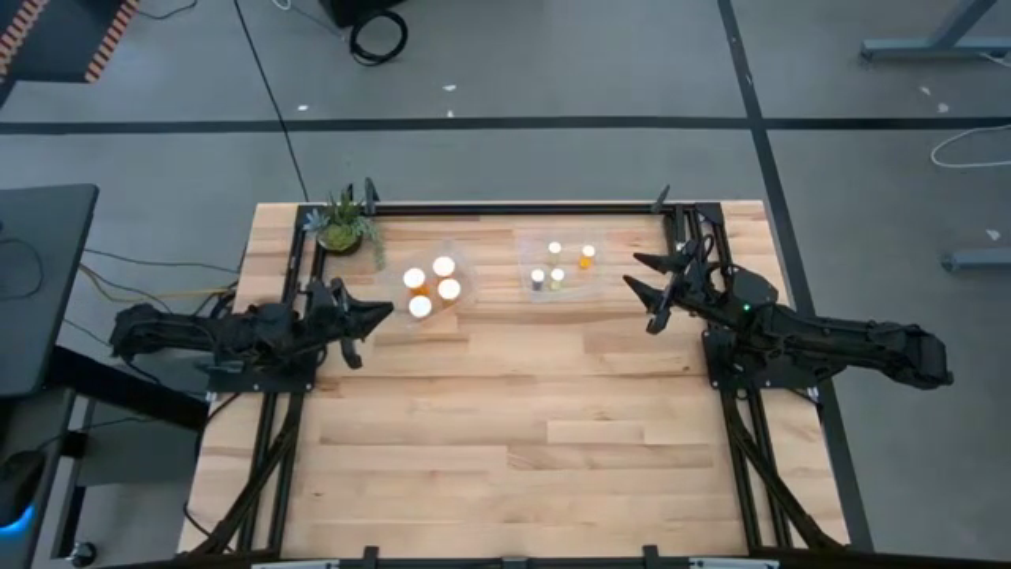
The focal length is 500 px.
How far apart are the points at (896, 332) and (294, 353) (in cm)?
97.7
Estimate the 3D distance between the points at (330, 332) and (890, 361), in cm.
91.7
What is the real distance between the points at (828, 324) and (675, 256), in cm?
26.6
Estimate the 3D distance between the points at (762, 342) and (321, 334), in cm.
74.7
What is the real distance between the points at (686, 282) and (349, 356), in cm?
56.2
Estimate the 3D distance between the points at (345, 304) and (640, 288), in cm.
52.8
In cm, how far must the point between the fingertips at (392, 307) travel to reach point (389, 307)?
0.9
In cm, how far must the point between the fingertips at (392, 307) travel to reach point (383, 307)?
1.7
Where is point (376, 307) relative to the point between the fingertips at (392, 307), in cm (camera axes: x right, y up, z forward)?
-2.7, 0.0, -0.4
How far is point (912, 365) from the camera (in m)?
0.779
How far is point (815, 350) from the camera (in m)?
0.869
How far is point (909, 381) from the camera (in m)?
0.805
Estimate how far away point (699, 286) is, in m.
0.813
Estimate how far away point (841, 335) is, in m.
0.809
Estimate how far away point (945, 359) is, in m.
0.793
